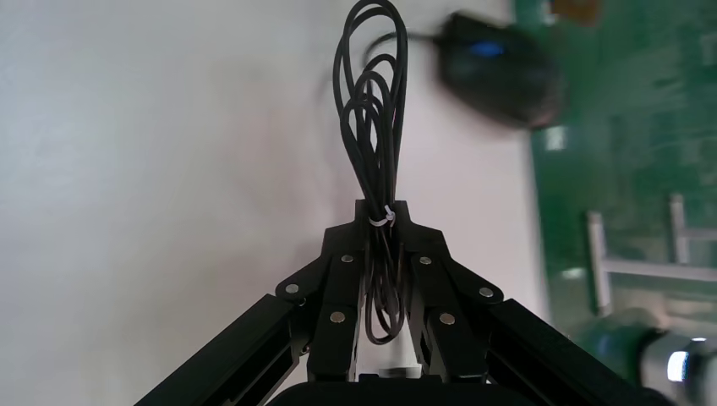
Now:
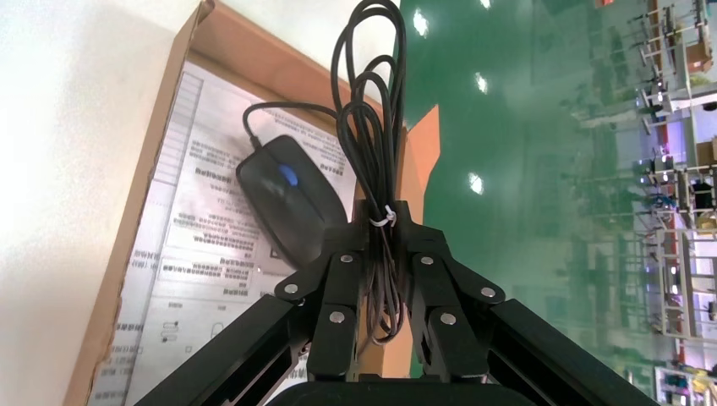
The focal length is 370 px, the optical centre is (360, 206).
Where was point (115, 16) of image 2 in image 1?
out of view
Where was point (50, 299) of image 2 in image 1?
out of view
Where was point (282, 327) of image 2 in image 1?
on the gripper
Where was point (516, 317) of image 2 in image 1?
on the gripper
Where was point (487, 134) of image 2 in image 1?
out of view
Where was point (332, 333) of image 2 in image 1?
on the gripper
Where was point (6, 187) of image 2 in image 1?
out of view
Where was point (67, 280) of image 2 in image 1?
out of view
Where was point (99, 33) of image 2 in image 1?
out of view
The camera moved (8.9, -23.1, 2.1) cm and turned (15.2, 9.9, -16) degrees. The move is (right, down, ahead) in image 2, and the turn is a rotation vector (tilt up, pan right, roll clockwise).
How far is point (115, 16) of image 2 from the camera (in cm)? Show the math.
In image 1: out of view, so can't triangulate
Depth ~ 21.9 cm
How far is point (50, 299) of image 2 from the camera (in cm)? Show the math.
In image 1: out of view, so can't triangulate
Depth ~ 19.1 cm
